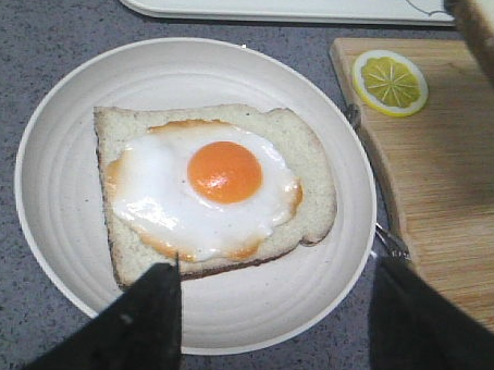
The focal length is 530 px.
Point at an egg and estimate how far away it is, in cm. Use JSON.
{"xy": [204, 188], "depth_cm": 29.1}
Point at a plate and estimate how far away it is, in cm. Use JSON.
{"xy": [247, 308], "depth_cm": 28.5}
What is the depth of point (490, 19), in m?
0.253
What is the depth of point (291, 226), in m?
0.303
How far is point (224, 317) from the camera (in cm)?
27.9
